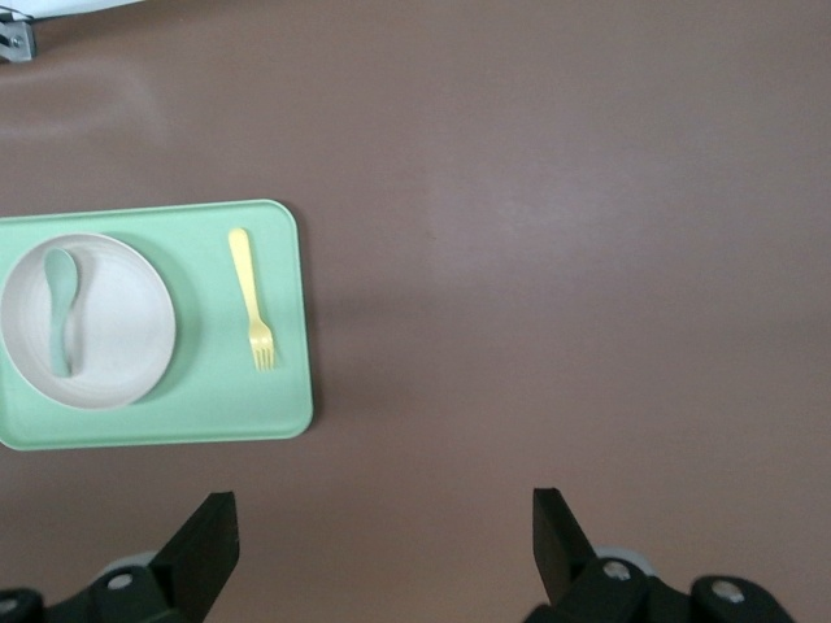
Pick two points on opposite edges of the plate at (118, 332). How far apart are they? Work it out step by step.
Physical span: about 19.9 cm
Opposite edges: (88, 234), (88, 409)
Apparent span = 409 - 234 = 175 px
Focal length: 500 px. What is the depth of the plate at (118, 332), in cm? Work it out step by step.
Distance = focal length * physical span / apparent span = 500 * 19.9 / 175 = 56.9 cm
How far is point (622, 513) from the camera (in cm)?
56.7
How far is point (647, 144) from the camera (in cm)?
52.0
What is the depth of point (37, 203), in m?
0.56
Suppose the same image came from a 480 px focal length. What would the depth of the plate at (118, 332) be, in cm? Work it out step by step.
Distance = focal length * physical span / apparent span = 480 * 19.9 / 175 = 54.6 cm
